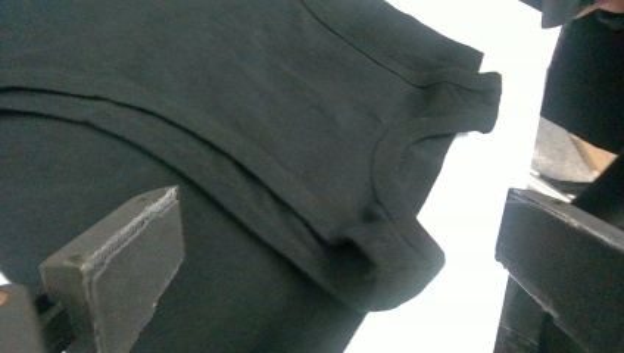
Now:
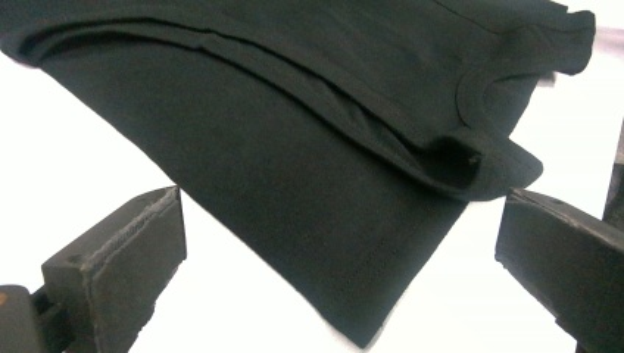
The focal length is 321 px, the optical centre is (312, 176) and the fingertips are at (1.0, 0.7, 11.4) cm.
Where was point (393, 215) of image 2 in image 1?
[294, 324]
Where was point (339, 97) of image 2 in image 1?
[245, 177]
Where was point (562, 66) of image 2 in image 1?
[474, 127]
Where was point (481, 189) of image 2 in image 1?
[379, 301]
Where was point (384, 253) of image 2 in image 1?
out of view
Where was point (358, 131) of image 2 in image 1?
[263, 220]
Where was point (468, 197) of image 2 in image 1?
[367, 308]
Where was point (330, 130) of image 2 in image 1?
[233, 220]
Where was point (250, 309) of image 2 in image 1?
out of view
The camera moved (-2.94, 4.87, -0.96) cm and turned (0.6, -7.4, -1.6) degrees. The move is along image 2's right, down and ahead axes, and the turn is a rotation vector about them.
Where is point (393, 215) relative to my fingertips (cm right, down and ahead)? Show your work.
Same point in image 1: (294, 324)
Lens distortion: small
Corrected for the turn = (294, 324) rotated by (-0.6, 7.4, 1.6) degrees = (331, 328)
Parallax in y = 328 - 215 = 113 px
Pixels from centre = 328 - 176 = 152 px
Depth = (focal length × move down - pixels from centre × move ahead) / parallax = (321 × 4.87 - 152 × (-0.96)) / 113 = (1563.27 - (-145.92)) / 113 = 1709.19 / 113 = 15.1 cm
Right of the camera = (x - centre x) × depth / focal length = (393 - 312) × 15.1 / 321 = 3.8 cm
Down from the camera = (y - centre y) × depth / focal length = (215 - 176) × 15.1 / 321 = 1.8 cm
From the fingertips = (right, down, depth) - fingertips = (3.8, 1.8, 15.1) - (1.0, 0.7, 11.4) = (2.8, 1.1, 3.7) cm
Would the fingertips close on that exact spot? no
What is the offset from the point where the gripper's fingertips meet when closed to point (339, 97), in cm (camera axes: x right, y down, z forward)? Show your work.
Same point in image 1: (245, 177)
Lens distortion: small
Corrected for the turn = (245, 177) rotated by (-0.6, 7.4, 1.6) degrees = (287, 179)
Parallax in y = 179 - 97 = 82 px
Pixels from centre = 179 - 176 = 3 px
Depth = (focal length × move down - pixels from centre × move ahead) / parallax = (321 × 4.87 - 3 × (-0.96)) / 82 = (1563.27 - (-2.88)) / 82 = 1566.15 / 82 = 19.1 cm
Right of the camera = (x - centre x) × depth / focal length = (339 - 312) × 19.1 / 321 = 1.6 cm
Down from the camera = (y - centre y) × depth / focal length = (97 - 176) × 19.1 / 321 = -4.7 cm
From the fingertips = (right, down, depth) - fingertips = (1.6, -4.7, 19.1) - (1.0, 0.7, 11.4) = (0.6, -5.4, 7.7) cm
Would the fingertips close on that exact spot? no
